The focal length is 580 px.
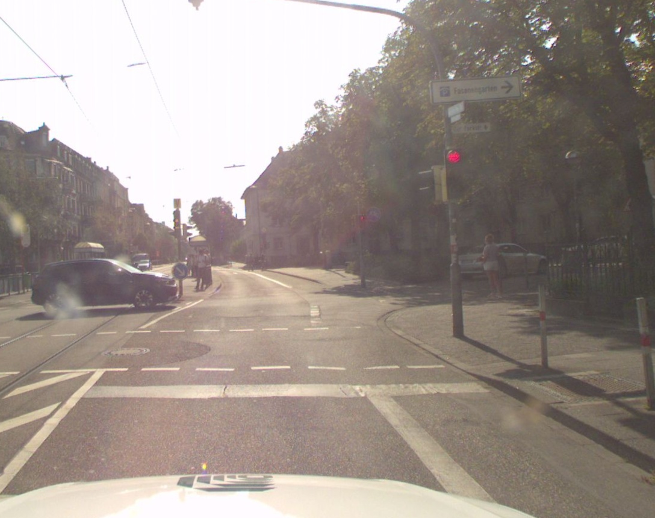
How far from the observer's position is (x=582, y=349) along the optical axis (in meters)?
8.40

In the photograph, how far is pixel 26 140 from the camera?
6952 cm

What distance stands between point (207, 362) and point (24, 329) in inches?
264

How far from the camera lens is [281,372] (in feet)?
23.8

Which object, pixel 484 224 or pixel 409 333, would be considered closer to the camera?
pixel 409 333

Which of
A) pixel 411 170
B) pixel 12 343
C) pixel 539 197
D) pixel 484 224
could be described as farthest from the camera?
pixel 484 224

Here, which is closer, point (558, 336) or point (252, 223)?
point (558, 336)

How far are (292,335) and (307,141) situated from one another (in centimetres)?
2180

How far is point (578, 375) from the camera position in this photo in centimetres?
680

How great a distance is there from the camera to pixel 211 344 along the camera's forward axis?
9.62 m

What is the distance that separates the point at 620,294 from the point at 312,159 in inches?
830

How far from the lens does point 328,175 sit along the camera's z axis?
2953 centimetres

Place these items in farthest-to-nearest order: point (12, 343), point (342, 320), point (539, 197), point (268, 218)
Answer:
point (268, 218), point (539, 197), point (342, 320), point (12, 343)

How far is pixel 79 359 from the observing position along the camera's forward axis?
8208 mm

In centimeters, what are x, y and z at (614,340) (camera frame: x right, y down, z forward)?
(378, 109, 887)

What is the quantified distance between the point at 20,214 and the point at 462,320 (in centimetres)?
4865

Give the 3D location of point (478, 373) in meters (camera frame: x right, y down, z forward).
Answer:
(1.71, 1.34, 7.45)

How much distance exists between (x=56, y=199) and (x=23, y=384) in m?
50.8

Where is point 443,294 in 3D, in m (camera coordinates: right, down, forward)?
(3.30, 1.06, 18.64)

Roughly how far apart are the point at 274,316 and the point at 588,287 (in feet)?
21.4

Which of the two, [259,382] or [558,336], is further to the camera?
[558,336]

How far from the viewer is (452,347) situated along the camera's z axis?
30.1 feet

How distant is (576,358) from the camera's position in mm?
7871
